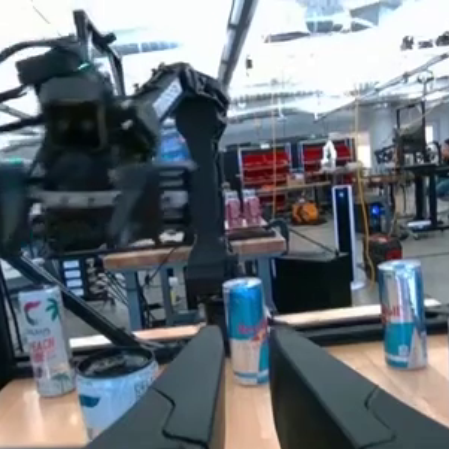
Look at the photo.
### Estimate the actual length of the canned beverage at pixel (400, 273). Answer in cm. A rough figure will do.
Approximately 14 centimeters.

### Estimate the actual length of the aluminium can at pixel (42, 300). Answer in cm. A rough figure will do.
Approximately 15 centimeters.

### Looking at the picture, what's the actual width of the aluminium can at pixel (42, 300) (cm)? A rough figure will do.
It measures about 6 centimeters.

